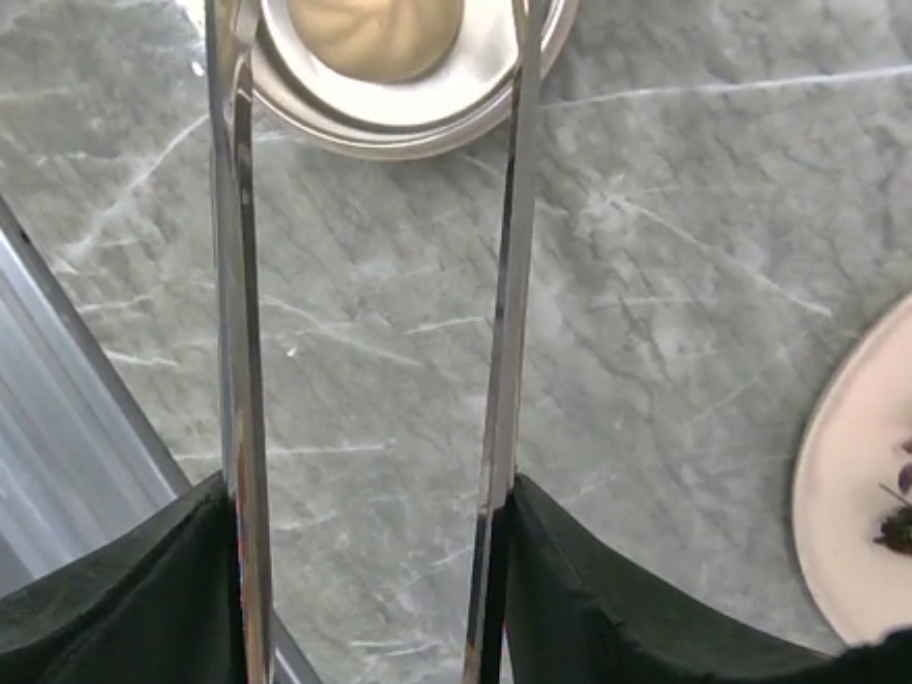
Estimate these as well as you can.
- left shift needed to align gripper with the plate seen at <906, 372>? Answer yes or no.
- no
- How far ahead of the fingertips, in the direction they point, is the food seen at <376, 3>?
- 166 millimetres
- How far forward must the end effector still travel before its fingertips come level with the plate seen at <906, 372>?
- 115 millimetres
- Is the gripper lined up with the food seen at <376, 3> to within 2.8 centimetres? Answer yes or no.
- yes
